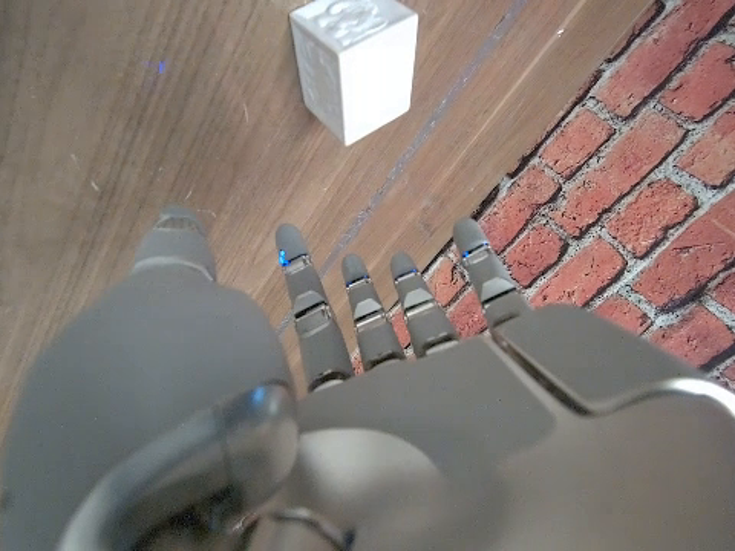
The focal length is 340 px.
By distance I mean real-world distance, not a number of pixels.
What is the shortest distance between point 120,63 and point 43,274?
0.128 meters

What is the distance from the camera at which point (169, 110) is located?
18.7 centimetres

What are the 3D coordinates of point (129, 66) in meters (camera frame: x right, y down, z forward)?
(-0.117, -0.094, 0.163)

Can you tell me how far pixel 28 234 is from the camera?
178 millimetres

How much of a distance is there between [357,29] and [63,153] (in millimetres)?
163

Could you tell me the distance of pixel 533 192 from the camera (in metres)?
0.557

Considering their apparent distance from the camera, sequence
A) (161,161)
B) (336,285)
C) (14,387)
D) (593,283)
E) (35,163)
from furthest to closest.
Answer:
(593,283)
(336,285)
(14,387)
(161,161)
(35,163)

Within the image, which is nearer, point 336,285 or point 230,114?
point 230,114

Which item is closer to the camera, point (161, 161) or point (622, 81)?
point (161, 161)

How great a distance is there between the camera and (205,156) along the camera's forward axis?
0.218m

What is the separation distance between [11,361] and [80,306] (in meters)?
0.056

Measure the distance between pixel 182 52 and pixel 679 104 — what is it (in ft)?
2.001

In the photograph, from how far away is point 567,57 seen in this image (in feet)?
1.462

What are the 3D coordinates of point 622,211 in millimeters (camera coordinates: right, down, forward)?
(357, -81, 505)

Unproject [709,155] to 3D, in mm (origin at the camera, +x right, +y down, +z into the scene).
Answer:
(438, -141, 470)

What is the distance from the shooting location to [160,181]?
0.681ft

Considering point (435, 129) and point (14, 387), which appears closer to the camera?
point (14, 387)

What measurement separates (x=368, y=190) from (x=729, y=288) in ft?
1.528

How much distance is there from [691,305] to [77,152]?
645mm

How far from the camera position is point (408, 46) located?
198 millimetres

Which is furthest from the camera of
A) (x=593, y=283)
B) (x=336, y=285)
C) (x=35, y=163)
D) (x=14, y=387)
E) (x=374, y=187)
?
(x=593, y=283)

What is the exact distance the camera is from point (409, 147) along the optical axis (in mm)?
355

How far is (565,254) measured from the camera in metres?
0.531
